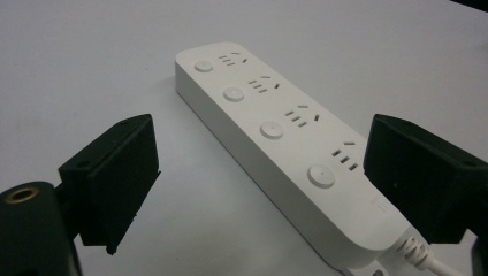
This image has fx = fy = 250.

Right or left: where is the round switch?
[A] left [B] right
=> B
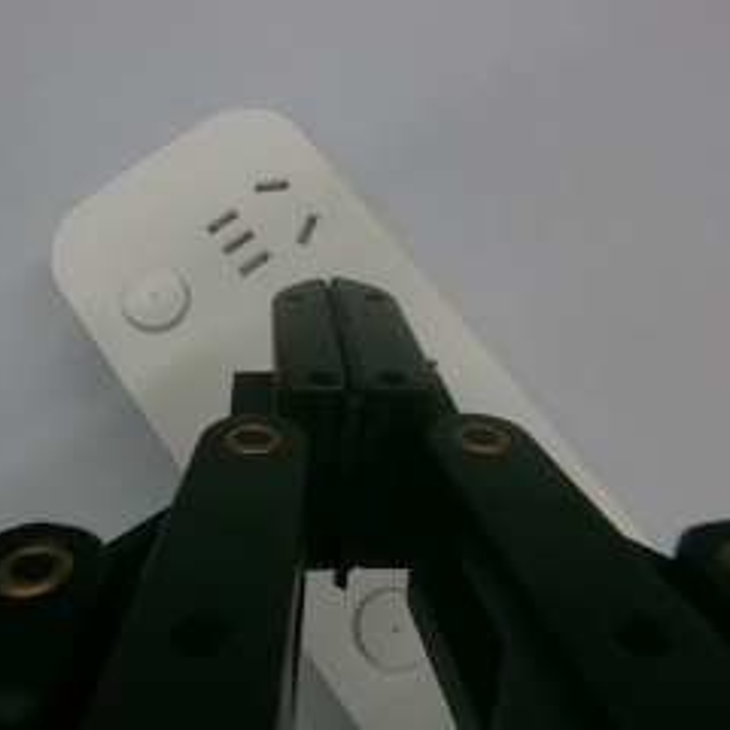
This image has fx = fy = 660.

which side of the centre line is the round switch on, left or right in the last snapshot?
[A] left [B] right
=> A
